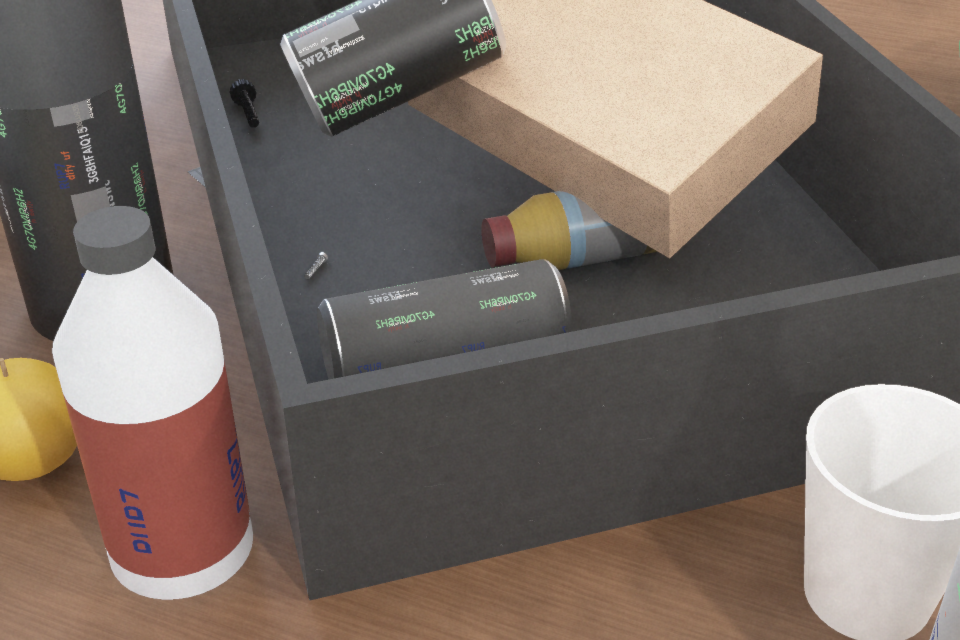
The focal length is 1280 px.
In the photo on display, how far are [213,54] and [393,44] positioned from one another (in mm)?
347

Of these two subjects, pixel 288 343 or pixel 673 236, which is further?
pixel 673 236

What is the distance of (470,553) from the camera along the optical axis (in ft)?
2.00

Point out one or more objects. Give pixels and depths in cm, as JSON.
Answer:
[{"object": "bolt", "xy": [245, 99], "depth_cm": 94.8}, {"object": "cup", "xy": [866, 542], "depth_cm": 52.9}]

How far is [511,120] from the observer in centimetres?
77.2

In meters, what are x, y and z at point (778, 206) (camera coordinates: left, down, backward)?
(-0.199, -0.076, -0.853)

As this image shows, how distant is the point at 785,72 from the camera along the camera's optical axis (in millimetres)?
751

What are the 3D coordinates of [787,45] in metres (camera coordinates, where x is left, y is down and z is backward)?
(-0.184, -0.164, -0.766)

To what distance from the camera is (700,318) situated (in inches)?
22.35

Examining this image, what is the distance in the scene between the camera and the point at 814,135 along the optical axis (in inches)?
33.15

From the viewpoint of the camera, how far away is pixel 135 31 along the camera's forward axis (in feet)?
3.54

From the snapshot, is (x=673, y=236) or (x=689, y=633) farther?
(x=673, y=236)

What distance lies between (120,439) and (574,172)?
1.095ft

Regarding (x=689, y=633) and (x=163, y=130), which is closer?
(x=689, y=633)

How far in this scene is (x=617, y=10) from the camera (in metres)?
0.81

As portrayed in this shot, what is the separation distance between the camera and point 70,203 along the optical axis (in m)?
0.69

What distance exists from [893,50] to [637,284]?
0.40m

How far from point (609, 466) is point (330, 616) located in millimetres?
147
